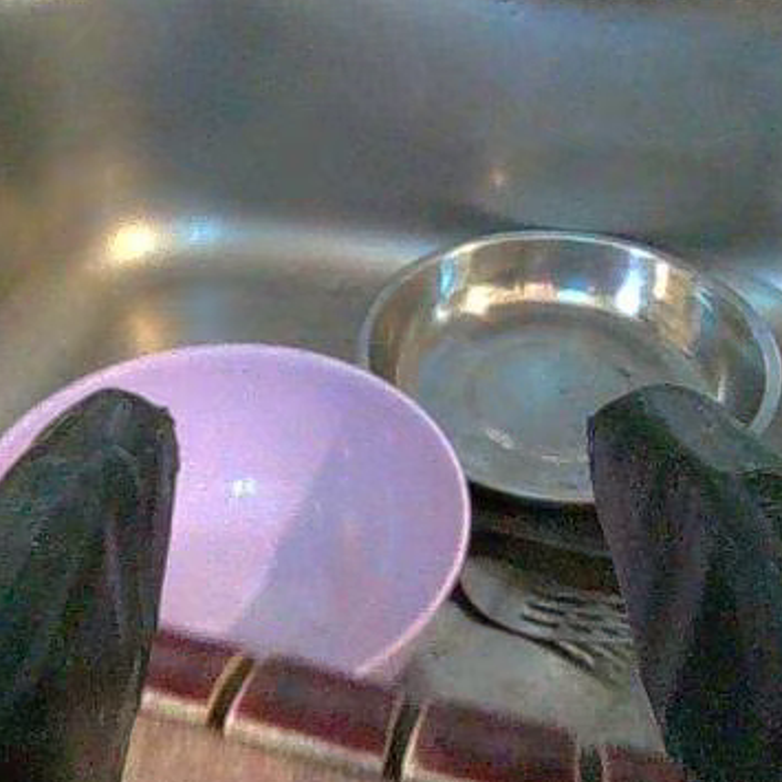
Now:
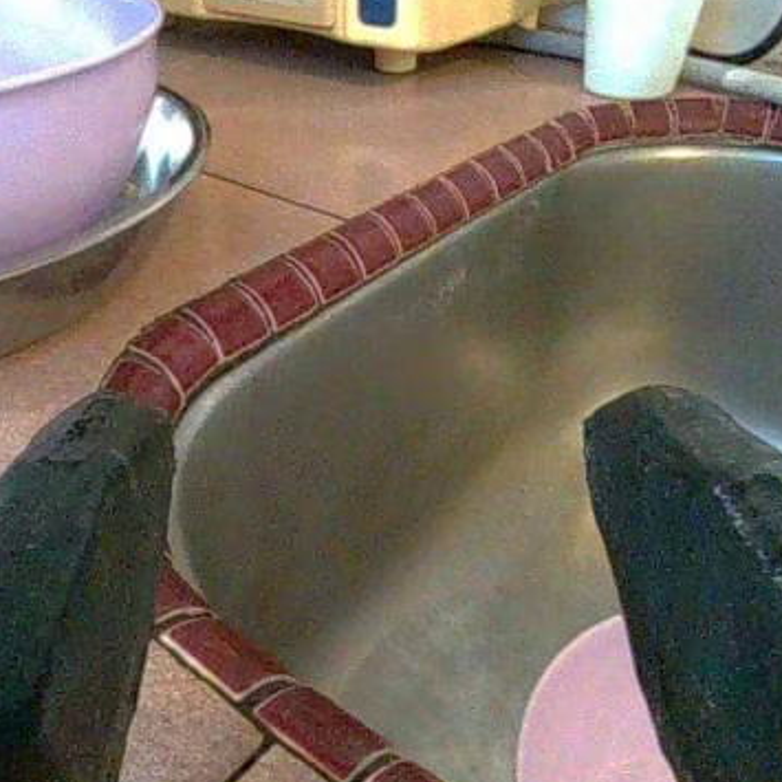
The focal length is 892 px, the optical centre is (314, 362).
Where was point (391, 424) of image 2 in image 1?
out of view
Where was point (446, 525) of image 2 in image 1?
out of view
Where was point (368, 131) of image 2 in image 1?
out of view
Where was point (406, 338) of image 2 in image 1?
out of view
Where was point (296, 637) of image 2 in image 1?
out of view
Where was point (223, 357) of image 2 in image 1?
out of view
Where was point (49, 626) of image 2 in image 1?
on the gripper
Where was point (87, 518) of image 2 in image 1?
on the gripper
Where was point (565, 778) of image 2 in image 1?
hidden
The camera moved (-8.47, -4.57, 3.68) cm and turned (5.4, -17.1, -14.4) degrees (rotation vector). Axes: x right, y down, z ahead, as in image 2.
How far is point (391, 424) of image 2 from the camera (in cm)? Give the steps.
Same point in image 1: out of view, so can't triangulate
Depth ≈ 29.3 cm
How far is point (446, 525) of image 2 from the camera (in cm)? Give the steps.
Same point in image 1: out of view, so can't triangulate
Depth ≈ 33.3 cm
